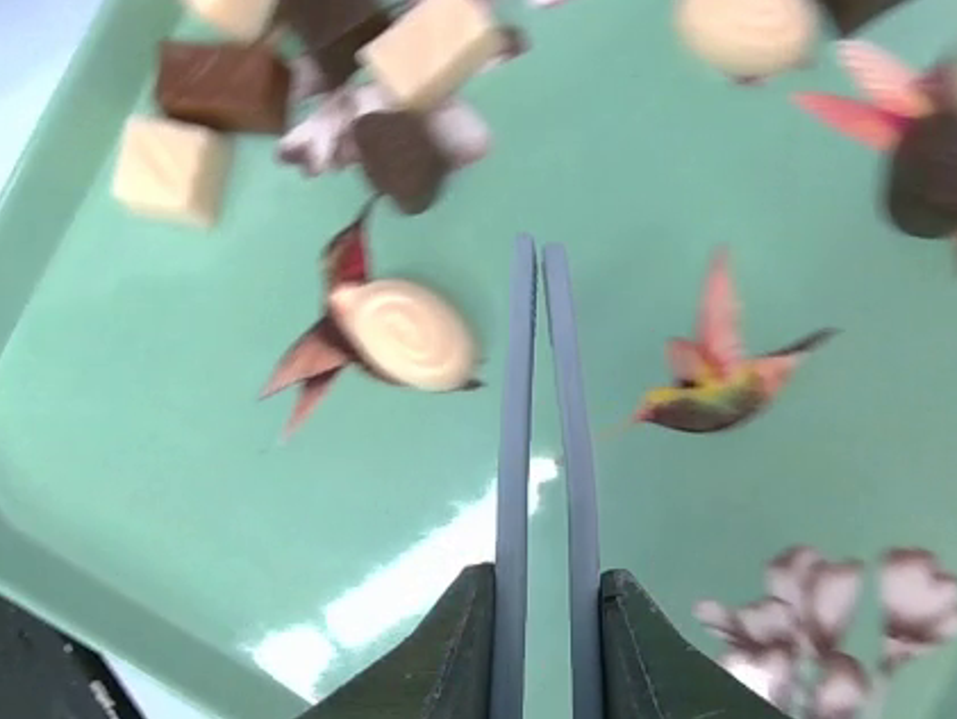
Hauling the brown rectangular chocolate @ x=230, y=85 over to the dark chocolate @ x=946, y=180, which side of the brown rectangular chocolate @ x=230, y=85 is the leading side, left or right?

right

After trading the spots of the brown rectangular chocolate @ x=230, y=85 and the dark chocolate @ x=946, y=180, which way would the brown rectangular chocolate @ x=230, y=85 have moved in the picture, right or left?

right

